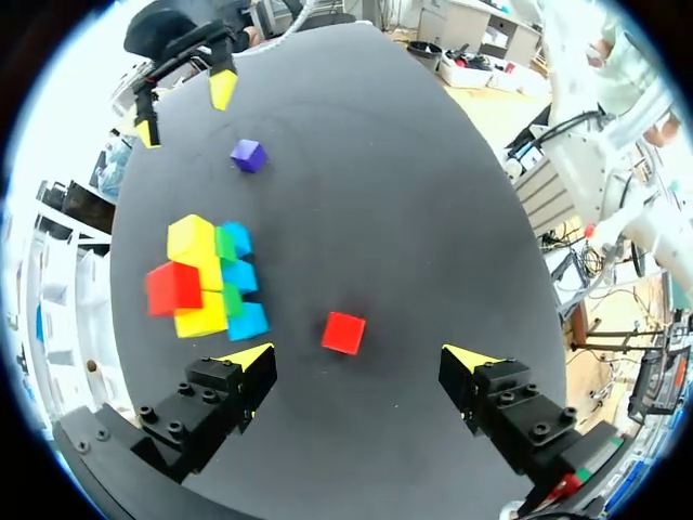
Q: Work out how far point column 272, row 429 is from the camera's viewpoint. Reply in plain English.
A: In this image, the depth of point column 272, row 429 is roughly 191 mm.
Q: From this vantage point, how far off is point column 198, row 172? Reply in plain English.
A: In camera coordinates, point column 198, row 172 has a depth of 260 mm.
Q: Of point column 265, row 202 and point column 319, row 377, which lies nearer to the camera? Reply in plain English.
A: Looking at point column 265, row 202 and point column 319, row 377, what sits nearer the lens is point column 319, row 377.
Q: Range to point column 527, row 410? Reply in plain English.
A: The depth at point column 527, row 410 is 44 mm.
Q: Where along the depth axis is point column 329, row 245, counting from the camera? Reply in plain English.
A: From the look of it, point column 329, row 245 is 229 mm from the camera.
Q: I'd like the distance from the camera to point column 282, row 295. Reply in plain English.
A: The distance between the lens and point column 282, row 295 is 221 mm.
